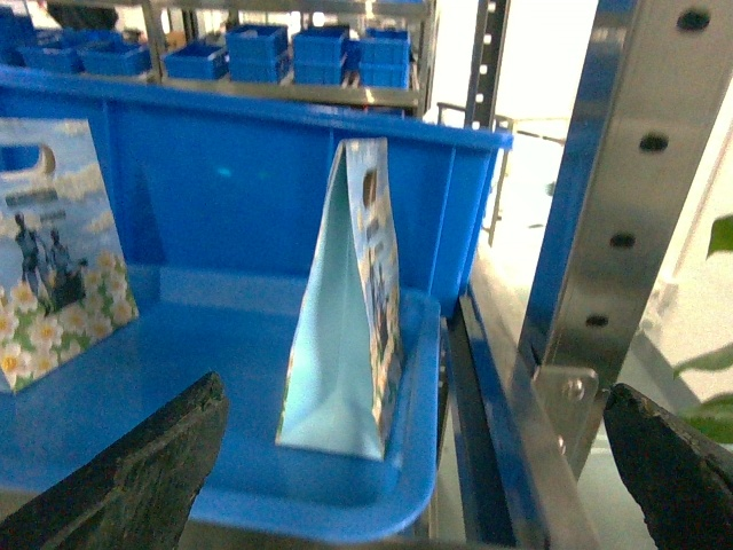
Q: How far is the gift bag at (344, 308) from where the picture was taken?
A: I'd say 24.7 centimeters.
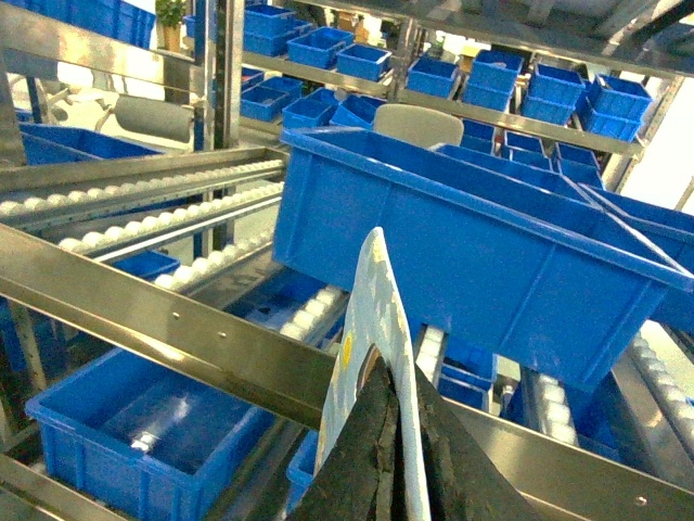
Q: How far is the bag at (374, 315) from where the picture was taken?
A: I'd say 12.3 centimeters.
